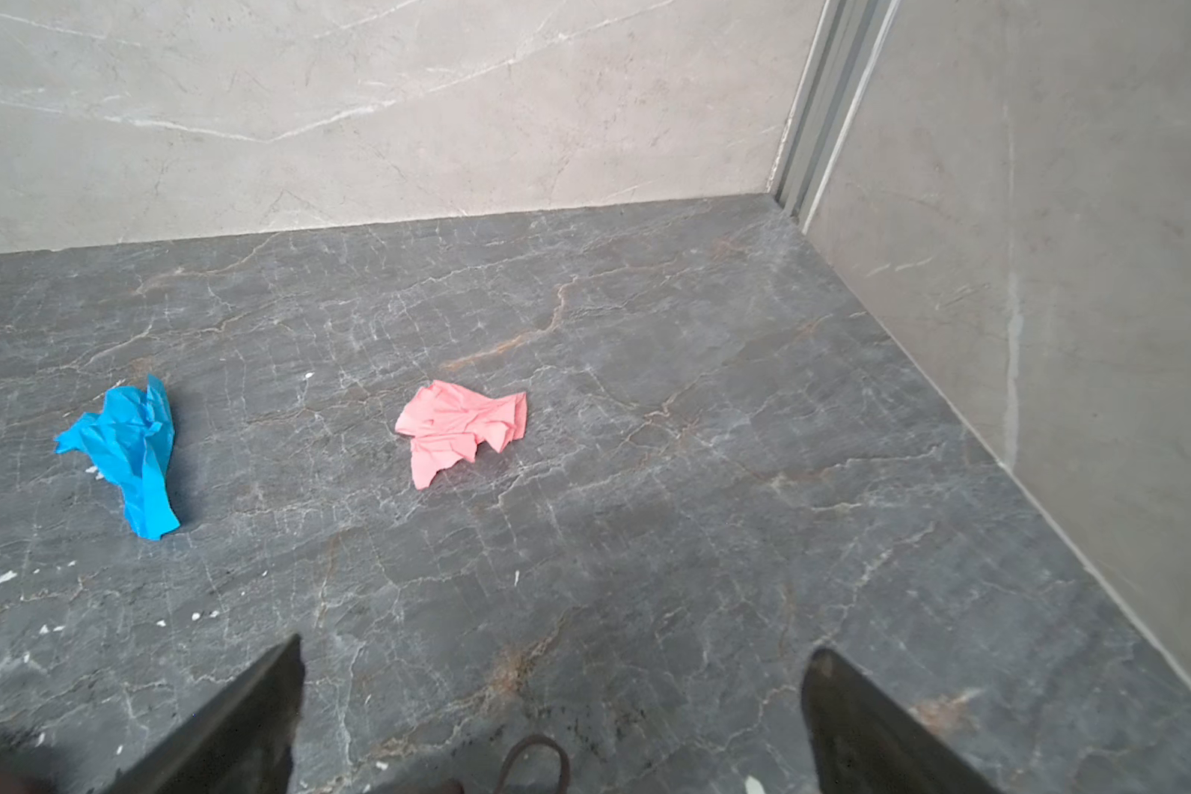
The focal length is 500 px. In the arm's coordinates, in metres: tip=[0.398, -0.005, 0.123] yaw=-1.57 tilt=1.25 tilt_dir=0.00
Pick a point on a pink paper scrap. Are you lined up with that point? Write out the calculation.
Pink paper scrap: pixel (448, 417)
Going straight down, the gripper lands at: (546, 782)
Offset right in the image: about -0.052 m
Offset up in the image: about 0.145 m
Image right, in the arm's axes = (cos(yaw), sin(yaw)) = (cos(-1.57), sin(-1.57)) = (0.001, -1.000)
Image up, in the arm's axes = (-sin(yaw), cos(yaw)) = (1.000, 0.001)
Move = offset right * image right + offset up * image up = -0.052 * (0.001, -1.000) + 0.145 * (1.000, 0.001) = (0.145, 0.052) m
New position = tip + move = (0.398, -0.005) + (0.145, 0.052) = (0.543, 0.047) m
Length of the move = sqrt(0.145^2 + 0.052^2) = 0.154 m
Lined up (within 0.02 m)? 0.154 >= 0.02, so no
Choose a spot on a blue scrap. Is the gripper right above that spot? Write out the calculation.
Blue scrap: pixel (124, 435)
Going straight down, the gripper lands at: (546, 782)
Offset right in the image: about -0.211 m
Offset up in the image: about 0.131 m
Image right, in the arm's axes = (cos(yaw), sin(yaw)) = (cos(-1.57), sin(-1.57)) = (0.001, -1.000)
Image up, in the arm's axes = (-sin(yaw), cos(yaw)) = (1.000, 0.001)
Move = offset right * image right + offset up * image up = -0.211 * (0.001, -1.000) + 0.131 * (1.000, 0.001) = (0.131, 0.211) m
New position = tip + move = (0.398, -0.005) + (0.131, 0.211) = (0.529, 0.206) m
Length of the move = sqrt(0.131^2 + 0.211^2) = 0.248 m
Lined up (within 0.02 m)? 0.248 >= 0.02, so no
